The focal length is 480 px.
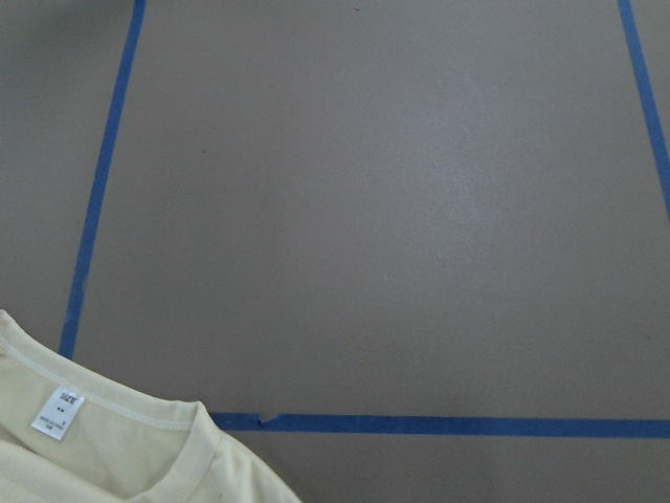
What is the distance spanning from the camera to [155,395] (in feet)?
0.964

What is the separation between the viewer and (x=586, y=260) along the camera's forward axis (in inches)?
12.35

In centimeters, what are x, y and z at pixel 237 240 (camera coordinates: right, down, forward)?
(-6.7, -0.6, 32.9)

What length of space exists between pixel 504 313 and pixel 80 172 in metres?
0.314

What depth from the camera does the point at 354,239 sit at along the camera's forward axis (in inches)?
12.80

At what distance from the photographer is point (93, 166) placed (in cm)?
35.7

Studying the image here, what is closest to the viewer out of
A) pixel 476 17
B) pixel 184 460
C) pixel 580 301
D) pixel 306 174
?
pixel 184 460

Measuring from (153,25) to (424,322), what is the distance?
0.328m

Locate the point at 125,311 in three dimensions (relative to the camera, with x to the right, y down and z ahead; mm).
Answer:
(-138, 40, 315)

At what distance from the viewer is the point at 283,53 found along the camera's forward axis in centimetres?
38.6

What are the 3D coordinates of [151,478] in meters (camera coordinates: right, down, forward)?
(-0.105, 0.130, 0.275)

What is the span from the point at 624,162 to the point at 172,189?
319mm

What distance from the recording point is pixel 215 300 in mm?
315

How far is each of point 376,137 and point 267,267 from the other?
12.5 cm

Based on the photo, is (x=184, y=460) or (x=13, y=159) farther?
(x=13, y=159)

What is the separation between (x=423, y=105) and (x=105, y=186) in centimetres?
24.1

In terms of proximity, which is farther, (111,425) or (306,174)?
(306,174)

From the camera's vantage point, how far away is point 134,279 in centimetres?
32.3

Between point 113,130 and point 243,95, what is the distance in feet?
0.334

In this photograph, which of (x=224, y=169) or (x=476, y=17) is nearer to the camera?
(x=224, y=169)

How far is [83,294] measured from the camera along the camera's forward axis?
1.055ft

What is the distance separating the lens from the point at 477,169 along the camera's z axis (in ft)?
1.120

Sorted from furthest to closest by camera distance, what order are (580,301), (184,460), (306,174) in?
(306,174), (580,301), (184,460)
